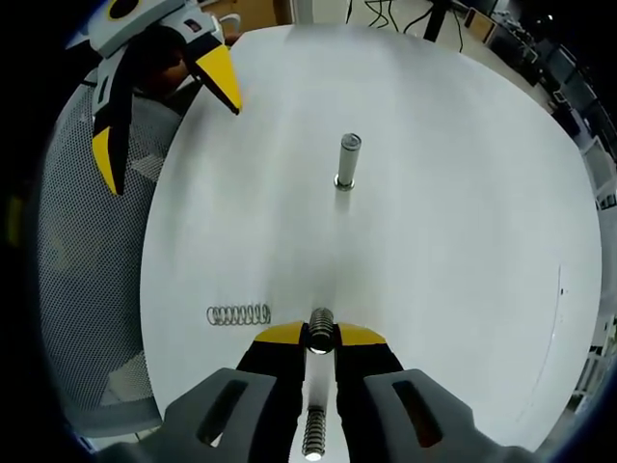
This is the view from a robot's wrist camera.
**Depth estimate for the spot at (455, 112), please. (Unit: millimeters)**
181 mm

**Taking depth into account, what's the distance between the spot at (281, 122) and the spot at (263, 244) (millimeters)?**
124 mm

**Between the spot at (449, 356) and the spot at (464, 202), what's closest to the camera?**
The spot at (449, 356)

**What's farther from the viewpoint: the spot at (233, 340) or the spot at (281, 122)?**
The spot at (281, 122)

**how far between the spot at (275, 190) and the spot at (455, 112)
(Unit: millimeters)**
245 mm

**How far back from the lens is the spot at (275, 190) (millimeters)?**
168 mm

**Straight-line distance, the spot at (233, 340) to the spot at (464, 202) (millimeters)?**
244 mm

